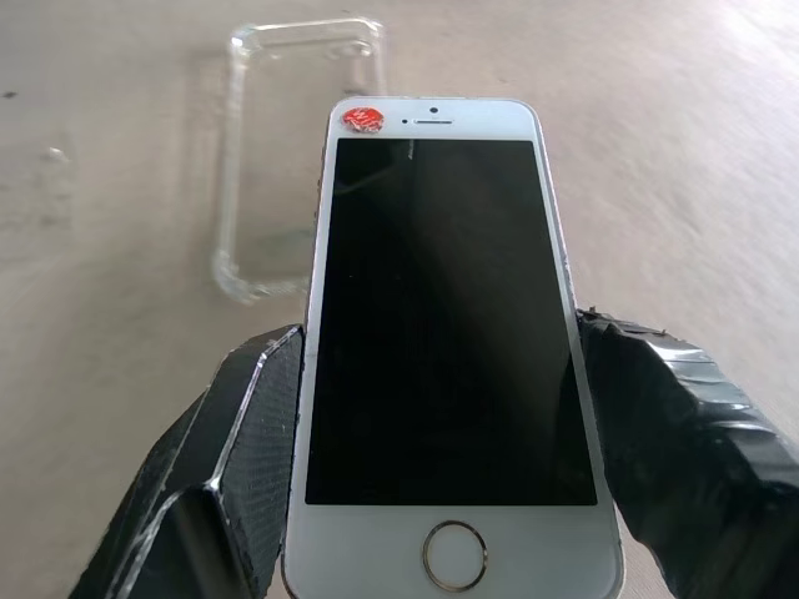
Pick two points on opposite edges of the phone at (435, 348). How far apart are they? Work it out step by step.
True size ≈ 5.3 cm
Edges: (305, 348), (581, 348)
Size in pixels = 581 - 305 = 276 px
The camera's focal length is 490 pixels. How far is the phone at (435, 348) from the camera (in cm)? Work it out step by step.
Depth = focal length * true size / size in pixels = 490 * 5.3 / 276 = 9.4 cm
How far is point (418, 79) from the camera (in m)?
0.193
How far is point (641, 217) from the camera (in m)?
0.160
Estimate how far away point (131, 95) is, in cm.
19.0
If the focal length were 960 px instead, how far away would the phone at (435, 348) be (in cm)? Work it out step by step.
Depth = focal length * true size / size in pixels = 960 * 5.3 / 276 = 18.4 cm
